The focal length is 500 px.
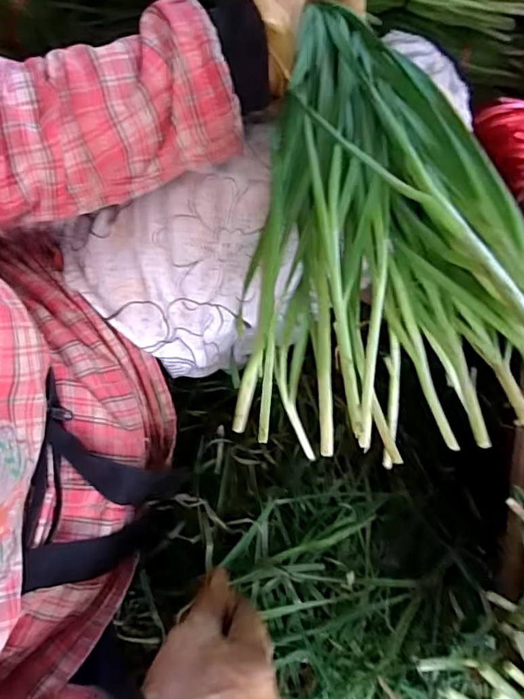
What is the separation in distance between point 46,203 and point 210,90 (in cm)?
12.3

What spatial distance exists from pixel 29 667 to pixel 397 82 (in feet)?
1.49

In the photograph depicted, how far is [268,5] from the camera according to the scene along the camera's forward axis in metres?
0.30

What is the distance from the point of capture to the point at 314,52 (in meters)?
0.32

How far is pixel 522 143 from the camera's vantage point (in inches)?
18.14

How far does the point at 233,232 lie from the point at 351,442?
335 millimetres

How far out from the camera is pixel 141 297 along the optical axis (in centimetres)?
37.7

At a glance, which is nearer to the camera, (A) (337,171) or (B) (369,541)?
(A) (337,171)

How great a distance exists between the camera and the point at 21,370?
25.8 centimetres

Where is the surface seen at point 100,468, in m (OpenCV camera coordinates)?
(-0.111, 0.079, 0.323)

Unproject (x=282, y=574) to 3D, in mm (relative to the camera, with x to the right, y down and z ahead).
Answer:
(13, 221, 510)

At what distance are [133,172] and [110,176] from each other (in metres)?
0.02

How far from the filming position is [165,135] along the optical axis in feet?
1.00

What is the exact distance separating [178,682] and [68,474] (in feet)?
0.45

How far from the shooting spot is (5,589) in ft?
0.83

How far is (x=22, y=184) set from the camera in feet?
0.92

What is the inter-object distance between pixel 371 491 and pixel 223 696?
1.112 feet

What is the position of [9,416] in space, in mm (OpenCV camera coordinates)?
(-141, 37, 258)

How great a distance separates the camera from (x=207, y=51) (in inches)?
11.52
